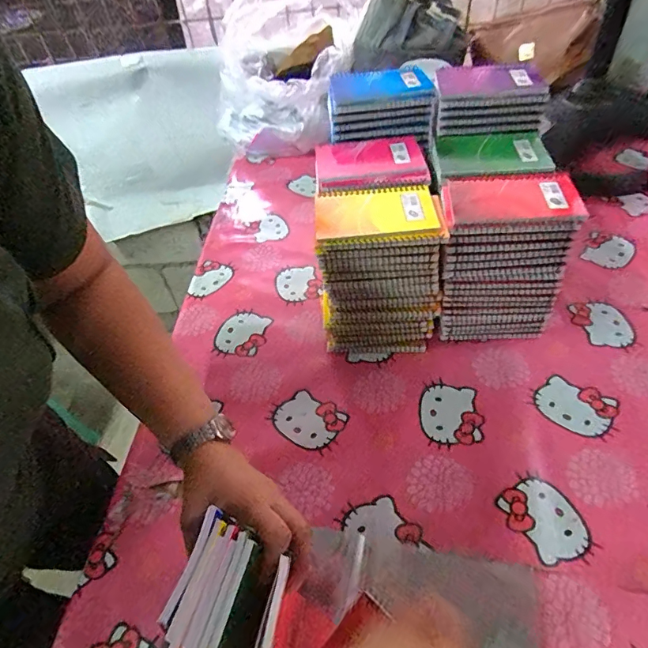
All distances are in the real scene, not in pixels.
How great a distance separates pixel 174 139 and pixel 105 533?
95.2 centimetres

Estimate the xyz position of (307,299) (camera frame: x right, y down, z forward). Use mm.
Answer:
(-24, -36, 671)

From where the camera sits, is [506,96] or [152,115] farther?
[152,115]

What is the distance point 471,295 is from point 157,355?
1.194 feet

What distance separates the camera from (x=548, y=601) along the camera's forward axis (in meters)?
0.400

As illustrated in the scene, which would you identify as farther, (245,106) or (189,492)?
(245,106)

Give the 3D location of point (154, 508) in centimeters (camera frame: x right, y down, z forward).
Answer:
(-18.6, 20.2, 48.6)

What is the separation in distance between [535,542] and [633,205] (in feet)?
2.061

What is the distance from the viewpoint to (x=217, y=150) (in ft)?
3.591

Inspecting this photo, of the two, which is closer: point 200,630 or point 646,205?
point 200,630

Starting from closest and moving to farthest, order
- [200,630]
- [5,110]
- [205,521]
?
[5,110], [200,630], [205,521]

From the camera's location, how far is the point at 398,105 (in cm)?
57.9

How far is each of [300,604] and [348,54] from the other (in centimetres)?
89.8

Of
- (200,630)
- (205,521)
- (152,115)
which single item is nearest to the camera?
(200,630)

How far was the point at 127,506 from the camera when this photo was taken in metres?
0.490

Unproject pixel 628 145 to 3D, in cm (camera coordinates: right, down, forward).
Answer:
(57.1, -33.5, 83.3)

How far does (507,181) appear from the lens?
1.650ft

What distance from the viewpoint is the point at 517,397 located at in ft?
1.776

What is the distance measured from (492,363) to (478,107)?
0.325 metres

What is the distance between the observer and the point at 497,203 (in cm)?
50.9

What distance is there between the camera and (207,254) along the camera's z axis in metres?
0.762

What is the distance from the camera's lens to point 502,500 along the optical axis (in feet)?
1.509

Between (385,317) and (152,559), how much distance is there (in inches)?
14.58
